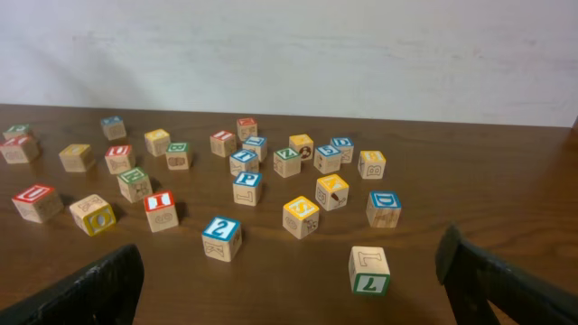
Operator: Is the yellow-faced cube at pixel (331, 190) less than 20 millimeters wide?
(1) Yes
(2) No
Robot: (2)
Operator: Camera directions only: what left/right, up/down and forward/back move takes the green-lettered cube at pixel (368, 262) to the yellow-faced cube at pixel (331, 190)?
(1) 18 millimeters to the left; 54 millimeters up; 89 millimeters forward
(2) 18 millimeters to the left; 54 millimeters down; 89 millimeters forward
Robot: (1)
